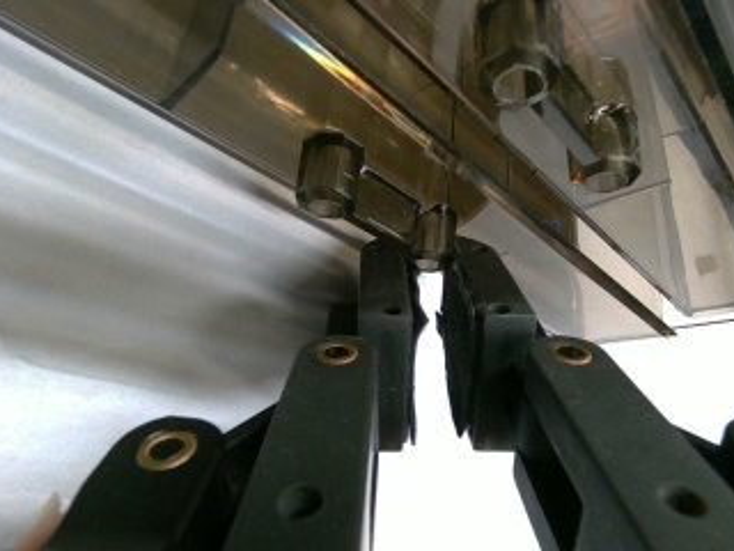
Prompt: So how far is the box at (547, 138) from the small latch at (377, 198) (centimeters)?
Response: 2.7 centimeters.

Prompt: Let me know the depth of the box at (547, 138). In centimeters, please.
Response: 7.2 centimeters.

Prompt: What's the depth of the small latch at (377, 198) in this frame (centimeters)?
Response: 7.9 centimeters.

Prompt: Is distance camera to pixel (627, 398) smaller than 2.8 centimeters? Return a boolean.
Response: False

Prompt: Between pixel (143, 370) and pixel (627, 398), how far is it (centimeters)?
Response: 6.6 centimeters.

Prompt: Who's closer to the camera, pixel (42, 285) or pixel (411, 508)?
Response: Pixel (42, 285).

